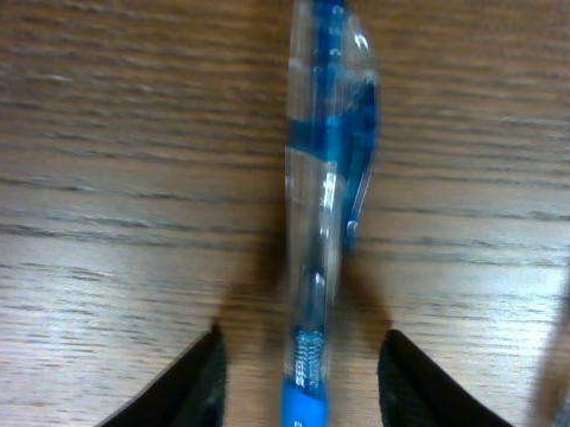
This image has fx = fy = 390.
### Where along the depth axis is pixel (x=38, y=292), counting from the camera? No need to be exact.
0.09 meters

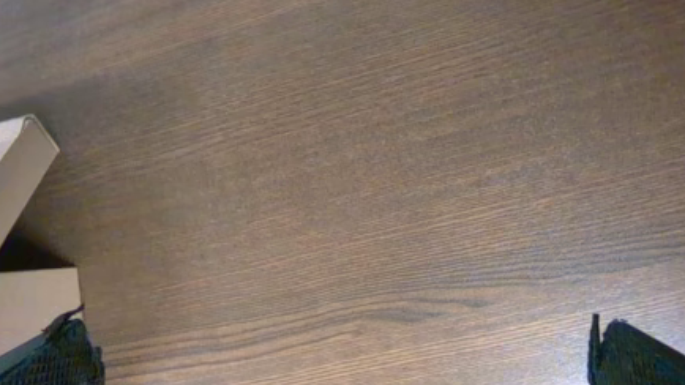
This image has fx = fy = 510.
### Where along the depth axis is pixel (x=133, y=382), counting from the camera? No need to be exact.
0.43 meters

